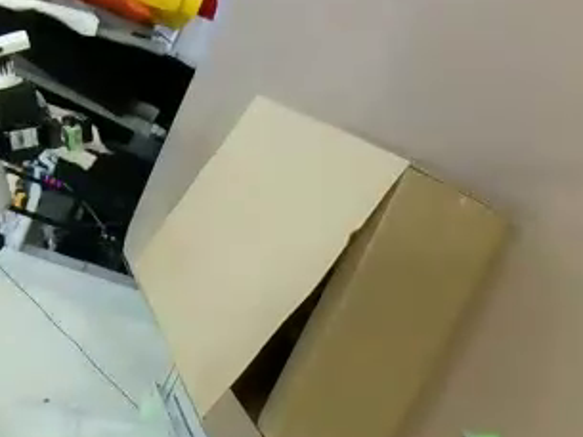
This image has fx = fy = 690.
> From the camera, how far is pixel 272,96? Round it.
The camera sees pixel 272,96 at a depth of 76 centimetres.
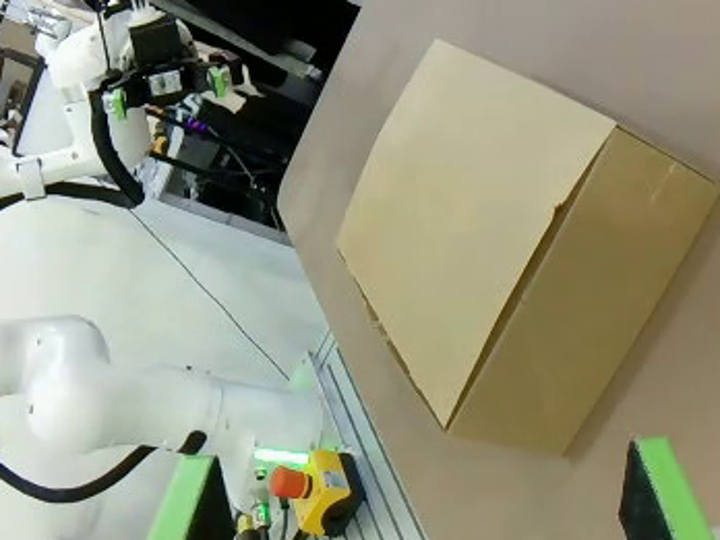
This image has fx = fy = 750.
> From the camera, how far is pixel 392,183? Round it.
The camera sees pixel 392,183 at a depth of 53 centimetres.
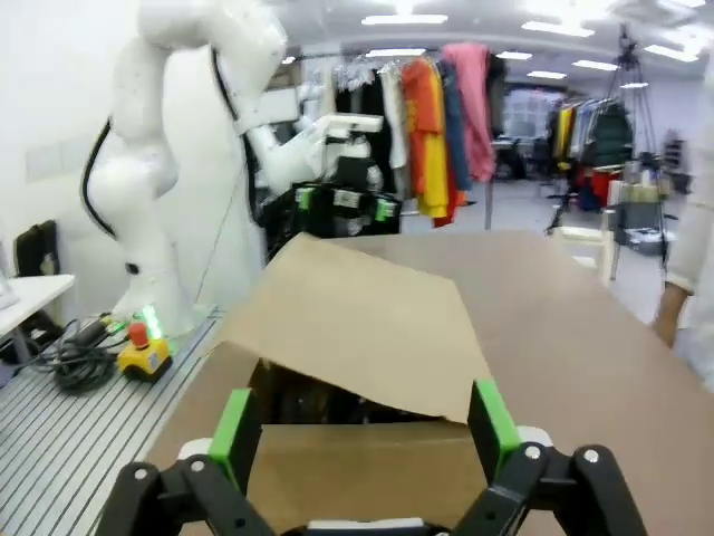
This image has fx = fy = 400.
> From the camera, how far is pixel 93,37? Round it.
The camera sees pixel 93,37 at a depth of 149 centimetres.
